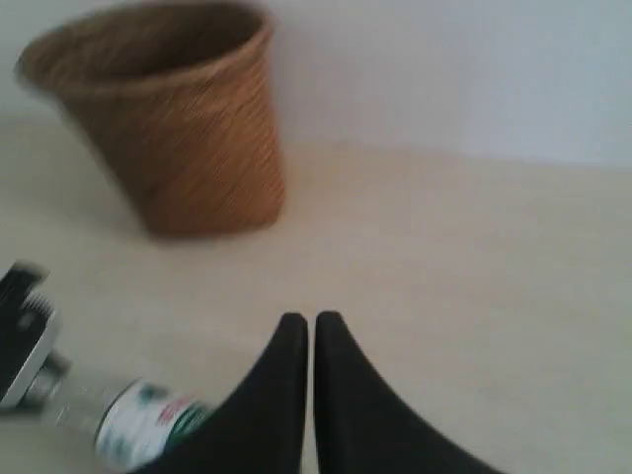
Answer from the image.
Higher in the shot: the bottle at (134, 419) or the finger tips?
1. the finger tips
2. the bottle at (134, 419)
1
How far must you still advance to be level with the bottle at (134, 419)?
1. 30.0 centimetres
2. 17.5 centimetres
2
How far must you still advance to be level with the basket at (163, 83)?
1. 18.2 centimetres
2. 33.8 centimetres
2
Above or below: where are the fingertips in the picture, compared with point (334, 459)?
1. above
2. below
1
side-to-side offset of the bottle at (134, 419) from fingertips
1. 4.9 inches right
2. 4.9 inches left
2
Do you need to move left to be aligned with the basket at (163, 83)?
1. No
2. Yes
2
